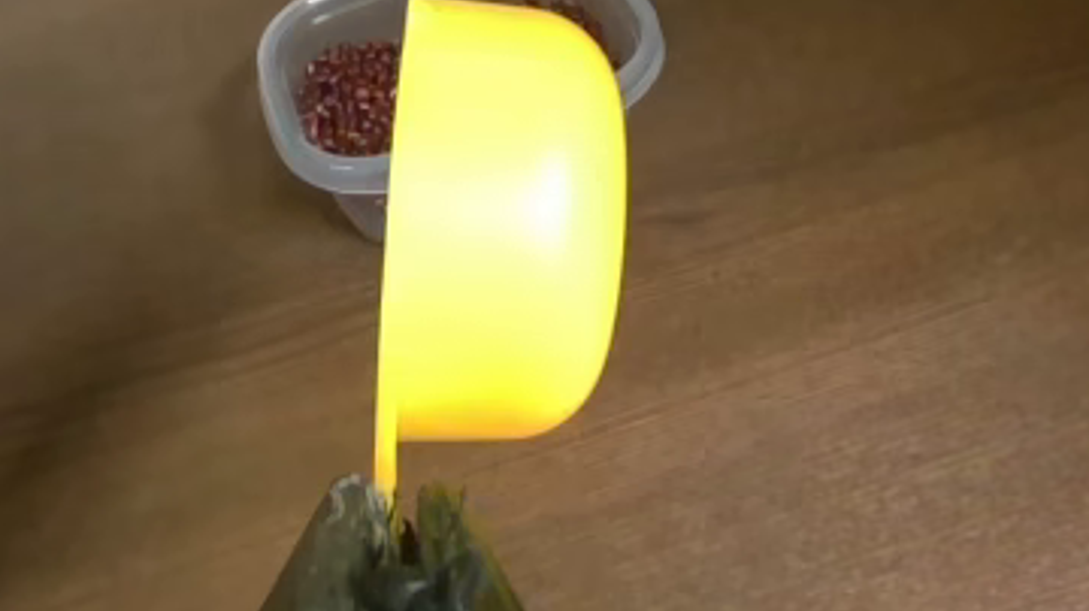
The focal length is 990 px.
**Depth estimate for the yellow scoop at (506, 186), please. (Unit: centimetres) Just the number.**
9.4

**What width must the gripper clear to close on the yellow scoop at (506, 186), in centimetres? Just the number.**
2.4

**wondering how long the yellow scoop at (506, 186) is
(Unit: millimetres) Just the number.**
45

